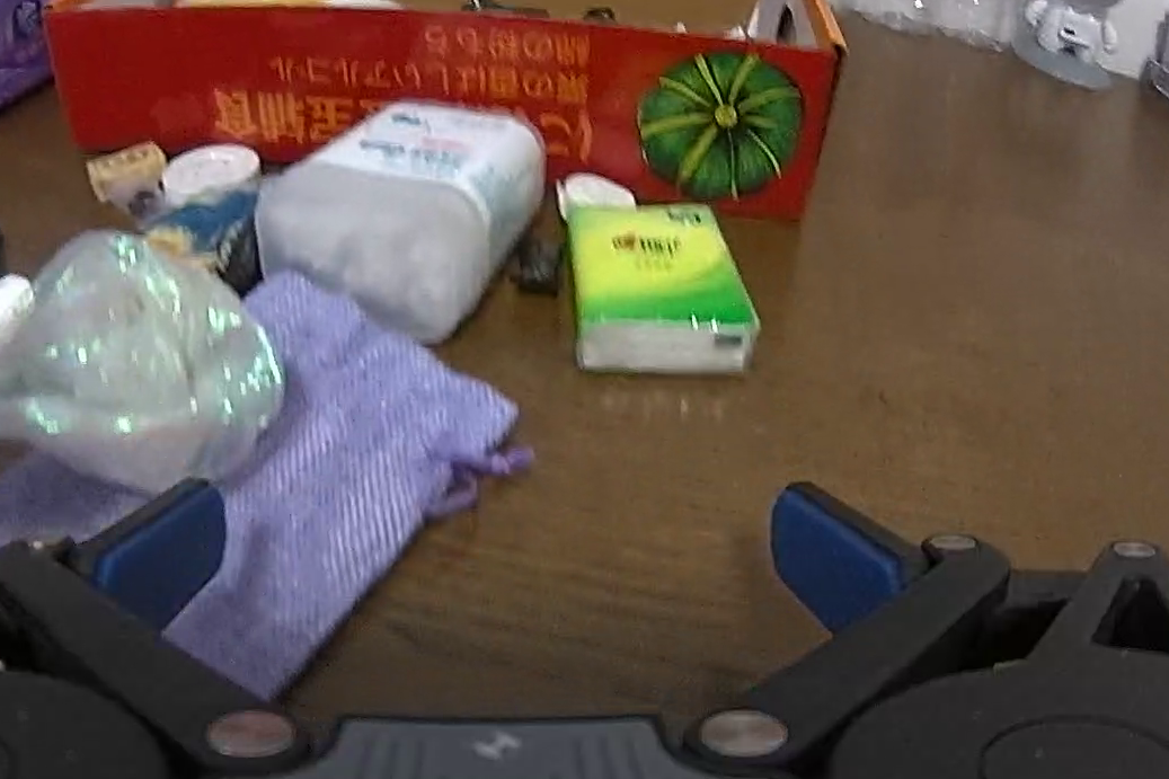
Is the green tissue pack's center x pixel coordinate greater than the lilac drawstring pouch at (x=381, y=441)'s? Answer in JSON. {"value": "yes"}
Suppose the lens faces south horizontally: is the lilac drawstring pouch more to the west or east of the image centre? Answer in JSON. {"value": "east"}
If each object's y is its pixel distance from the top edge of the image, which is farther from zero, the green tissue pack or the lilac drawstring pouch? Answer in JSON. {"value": "the lilac drawstring pouch"}
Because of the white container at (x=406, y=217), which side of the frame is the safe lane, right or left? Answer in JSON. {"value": "right"}
